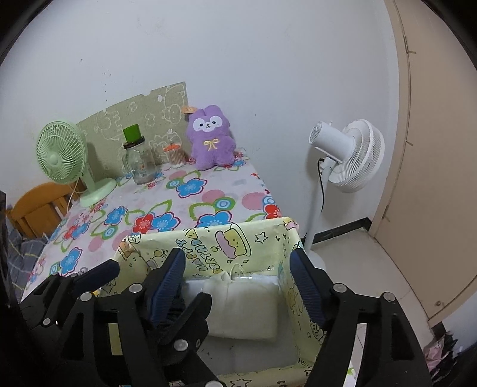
**Question:** how wide the purple plush rabbit is, in m? A rough figure will do.
**Answer:** 0.13

